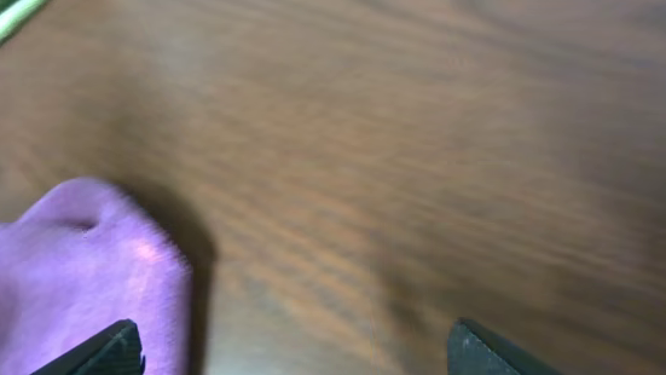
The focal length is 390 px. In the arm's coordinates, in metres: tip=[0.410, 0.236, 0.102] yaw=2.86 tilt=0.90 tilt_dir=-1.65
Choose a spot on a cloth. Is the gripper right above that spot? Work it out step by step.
Cloth: at (39, 281)
Spot straight below the gripper: (345, 373)
Error right in the picture ~ -0.178 m
Error up in the picture ~ 0.051 m
Picture right, in the arm's axes = (cos(yaw), sin(yaw)) = (cos(2.86), sin(2.86)) = (-0.961, 0.278)
Picture up, in the arm's axes = (-sin(yaw), cos(yaw)) = (-0.278, -0.961)
Move = error right * picture right + error up * picture up = -0.178 * (-0.961, 0.278) + 0.051 * (-0.278, -0.961) = (0.157, -0.098) m
Goal = tip + move = (0.410, 0.236) + (0.157, -0.098) = (0.567, 0.138) m
Distance to move = sqrt(0.157**2 + (-0.098)**2) = 0.185 m
Lined up (within 0.02 m)? 0.185 >= 0.02, so no
